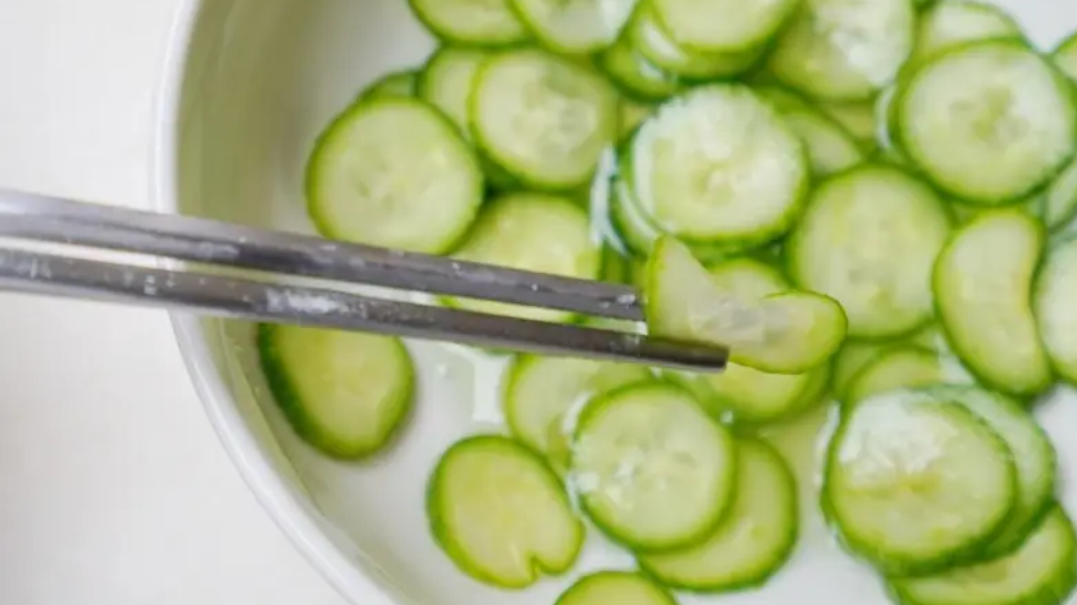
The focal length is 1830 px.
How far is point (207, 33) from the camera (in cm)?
33.6
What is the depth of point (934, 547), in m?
0.34
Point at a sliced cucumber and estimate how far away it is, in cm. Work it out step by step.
Position in the image: (739, 314)
Opposite edges: (646, 283), (837, 347)
Apparent span = sqrt((837 - 646)**2 + (347 - 283)**2) = 201 px
Real span ~ 3.5 cm
Depth = focal length * real span / apparent span = 1830 * 3.5 / 201 = 31.9 cm
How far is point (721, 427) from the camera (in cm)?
35.0
